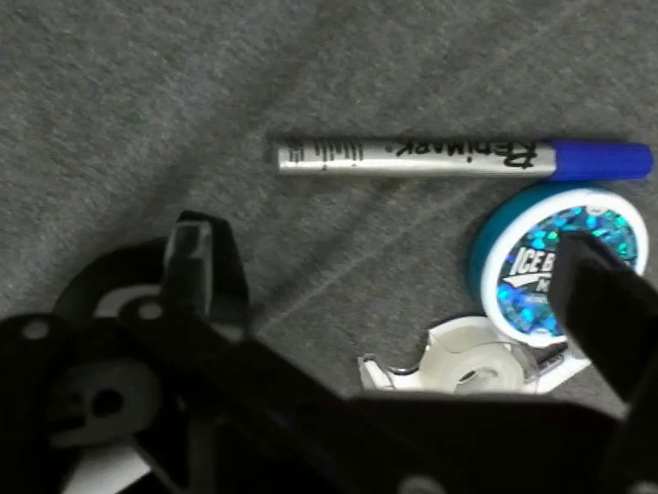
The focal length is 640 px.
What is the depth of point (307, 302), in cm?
28.9
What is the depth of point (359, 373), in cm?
31.1
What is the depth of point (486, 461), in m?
0.084
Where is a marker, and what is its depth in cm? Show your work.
Location: (560, 160)
Edges: (276, 158), (653, 161)
Apparent size = sqrt((653 - 276)^2 + (161 - 158)^2) = 377 px
Actual size ≈ 16.2 cm
Distance = focal length * actual size / apparent size = 640 * 16.2 / 377 = 27.5 cm
